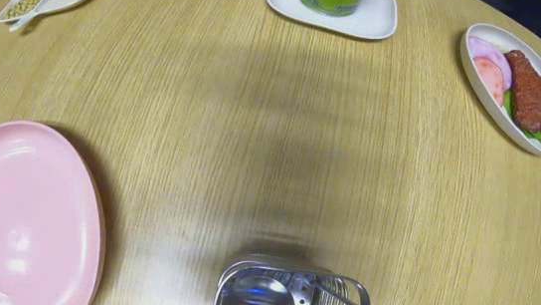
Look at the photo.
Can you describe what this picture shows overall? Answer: The picture looks down on a light wooden table with dishes around its edges. There is a pink plate on the left, a white dish of food on the right, and a white dish with something green on it at the top. A shiny metal object is at the bottom, and the middle of the table is empty.
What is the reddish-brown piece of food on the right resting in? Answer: A white dish
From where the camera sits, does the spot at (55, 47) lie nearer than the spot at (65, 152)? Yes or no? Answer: No.
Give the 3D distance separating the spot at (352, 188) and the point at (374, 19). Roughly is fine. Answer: A string stretched from the spot at (352, 188) to the point at (374, 19) would measure 22 cm.
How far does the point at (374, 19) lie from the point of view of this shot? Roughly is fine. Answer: Measured from the camera, the point at (374, 19) is 32 cm away.
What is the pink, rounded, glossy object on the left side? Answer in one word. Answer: Plate
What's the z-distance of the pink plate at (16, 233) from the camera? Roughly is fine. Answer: The estimated depth of the pink plate at (16, 233) from the camera is 21 cm.
